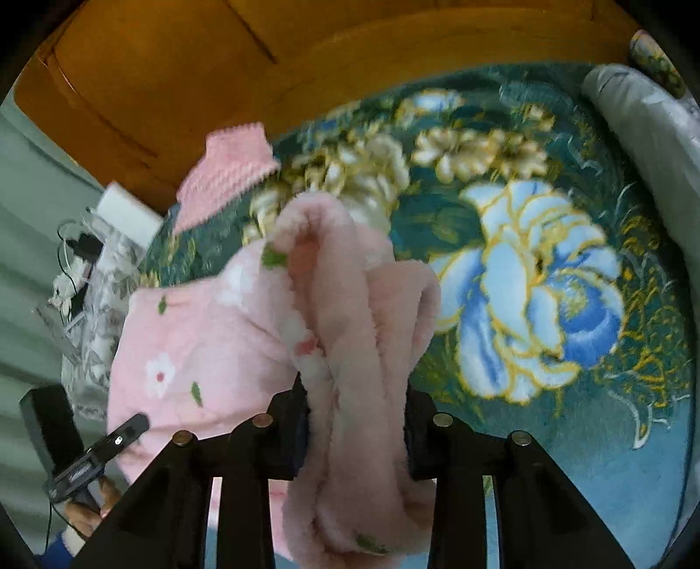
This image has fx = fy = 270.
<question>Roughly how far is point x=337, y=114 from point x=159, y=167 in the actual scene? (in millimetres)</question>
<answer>318mm.</answer>
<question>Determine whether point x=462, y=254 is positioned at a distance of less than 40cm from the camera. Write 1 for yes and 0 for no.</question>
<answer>1</answer>
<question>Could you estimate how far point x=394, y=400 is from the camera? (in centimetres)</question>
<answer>8.6cm.</answer>
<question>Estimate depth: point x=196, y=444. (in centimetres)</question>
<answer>6.6cm.</answer>
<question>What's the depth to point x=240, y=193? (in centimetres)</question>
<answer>33.5cm.</answer>
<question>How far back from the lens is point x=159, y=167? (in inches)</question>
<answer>13.5in.</answer>
